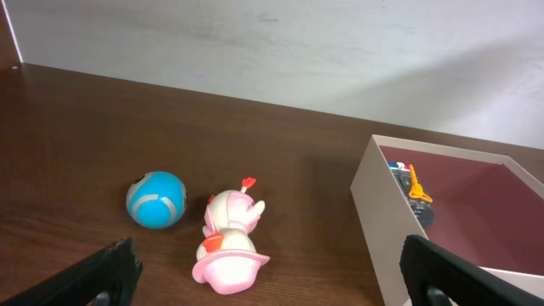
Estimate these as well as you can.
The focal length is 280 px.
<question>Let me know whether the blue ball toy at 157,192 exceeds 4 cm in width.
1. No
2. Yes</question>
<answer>2</answer>
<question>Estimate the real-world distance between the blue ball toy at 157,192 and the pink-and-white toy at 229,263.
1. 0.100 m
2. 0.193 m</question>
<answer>1</answer>
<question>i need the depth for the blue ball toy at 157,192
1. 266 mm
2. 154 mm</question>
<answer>1</answer>
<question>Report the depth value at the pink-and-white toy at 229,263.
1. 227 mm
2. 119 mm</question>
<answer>1</answer>
